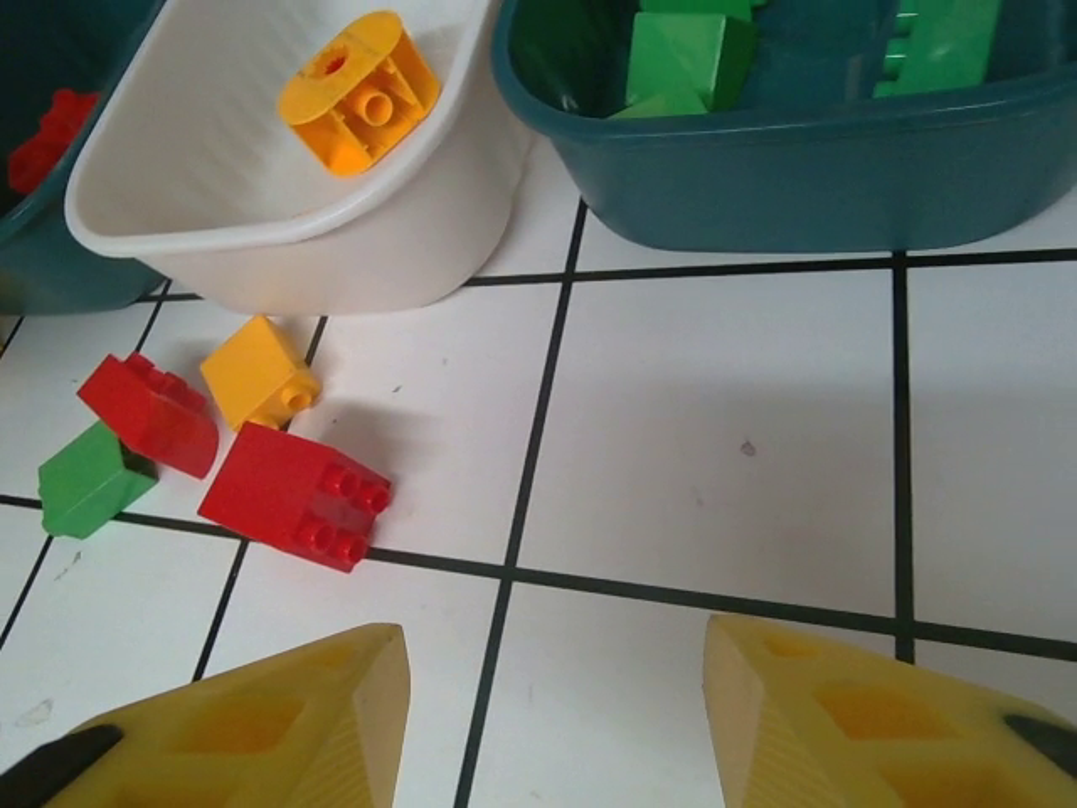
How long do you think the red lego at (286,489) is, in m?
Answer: 0.05 meters.
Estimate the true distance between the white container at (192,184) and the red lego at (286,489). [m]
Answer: 0.17 meters.
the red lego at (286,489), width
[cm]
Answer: 3 centimeters.
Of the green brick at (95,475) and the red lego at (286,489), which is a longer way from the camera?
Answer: The green brick.
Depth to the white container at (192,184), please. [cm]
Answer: 28 centimeters.
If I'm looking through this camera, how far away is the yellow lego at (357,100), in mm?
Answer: 264 millimeters.
